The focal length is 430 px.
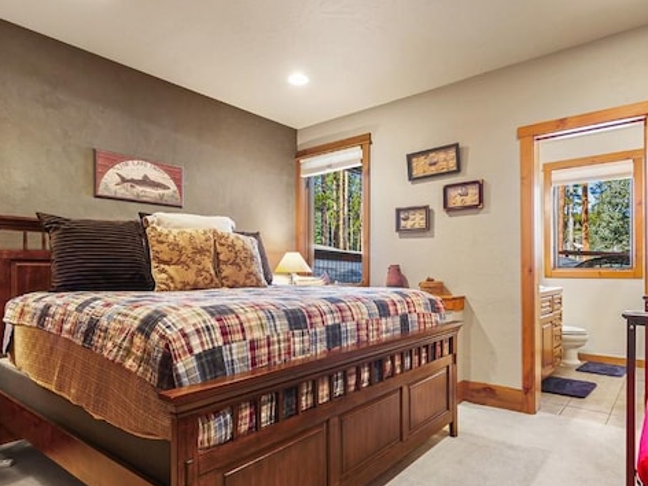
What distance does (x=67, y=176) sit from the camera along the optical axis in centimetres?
308

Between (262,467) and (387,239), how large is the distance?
2.78 m

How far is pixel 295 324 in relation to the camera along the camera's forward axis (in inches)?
65.8

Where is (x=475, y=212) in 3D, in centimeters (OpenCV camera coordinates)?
(124, -25, 341)

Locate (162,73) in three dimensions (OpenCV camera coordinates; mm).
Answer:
(-1273, -1341, 3498)

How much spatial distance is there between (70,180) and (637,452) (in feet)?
11.8

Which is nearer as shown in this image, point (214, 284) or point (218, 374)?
point (218, 374)

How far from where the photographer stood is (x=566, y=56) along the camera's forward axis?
3.00 metres

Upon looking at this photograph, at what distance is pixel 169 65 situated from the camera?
11.0 ft

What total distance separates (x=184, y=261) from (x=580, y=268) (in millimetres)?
4460

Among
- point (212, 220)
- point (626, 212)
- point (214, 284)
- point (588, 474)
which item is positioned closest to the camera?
point (588, 474)

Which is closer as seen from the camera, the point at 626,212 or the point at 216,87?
the point at 216,87

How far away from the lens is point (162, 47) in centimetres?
310

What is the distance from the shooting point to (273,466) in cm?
148

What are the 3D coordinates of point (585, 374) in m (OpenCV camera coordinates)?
(2.60, 1.31, 4.07)

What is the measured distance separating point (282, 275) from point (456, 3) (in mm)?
2748

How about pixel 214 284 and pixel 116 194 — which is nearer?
pixel 214 284

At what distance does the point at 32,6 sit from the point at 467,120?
3044 millimetres

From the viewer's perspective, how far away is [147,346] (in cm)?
136

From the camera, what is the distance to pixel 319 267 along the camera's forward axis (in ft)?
15.8

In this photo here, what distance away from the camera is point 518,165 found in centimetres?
319

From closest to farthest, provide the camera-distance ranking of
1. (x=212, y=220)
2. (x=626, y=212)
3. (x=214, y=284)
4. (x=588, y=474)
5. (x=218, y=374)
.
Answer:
(x=218, y=374)
(x=588, y=474)
(x=214, y=284)
(x=212, y=220)
(x=626, y=212)

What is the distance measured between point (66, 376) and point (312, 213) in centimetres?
332
